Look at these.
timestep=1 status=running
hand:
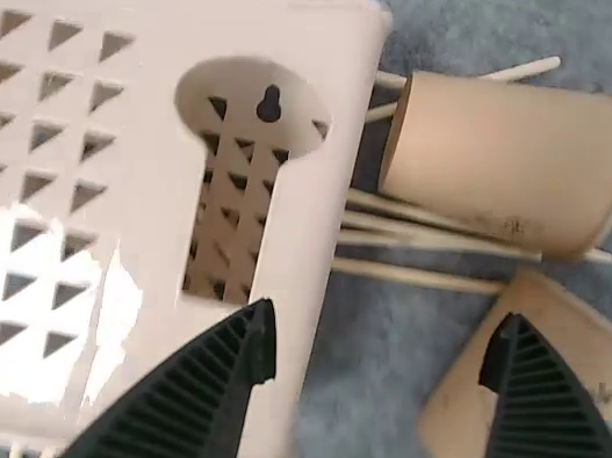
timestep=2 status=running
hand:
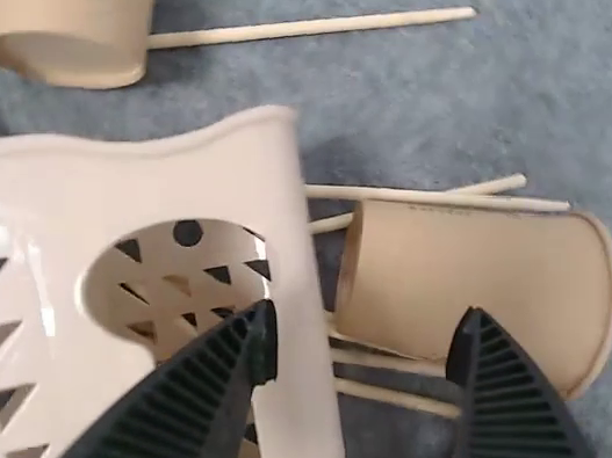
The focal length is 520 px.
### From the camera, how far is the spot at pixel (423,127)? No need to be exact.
Around 25cm.

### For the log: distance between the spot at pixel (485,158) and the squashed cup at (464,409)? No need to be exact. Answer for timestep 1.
I get 11cm.

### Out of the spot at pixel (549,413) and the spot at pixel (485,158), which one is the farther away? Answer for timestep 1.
My answer is the spot at pixel (485,158).

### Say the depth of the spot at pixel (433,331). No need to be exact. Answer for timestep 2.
About 19cm from the camera.

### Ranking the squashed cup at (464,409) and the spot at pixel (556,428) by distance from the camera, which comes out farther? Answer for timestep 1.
The squashed cup at (464,409) is farther.

